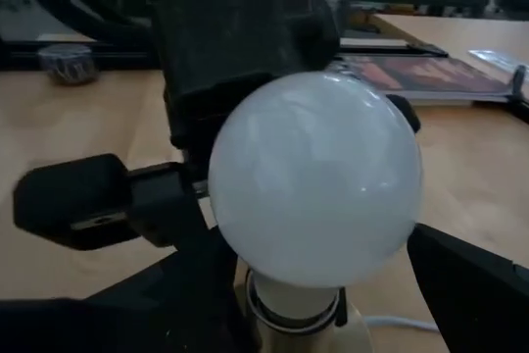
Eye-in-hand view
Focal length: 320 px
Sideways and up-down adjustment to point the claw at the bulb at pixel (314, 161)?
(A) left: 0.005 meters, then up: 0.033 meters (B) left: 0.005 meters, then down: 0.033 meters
(A)

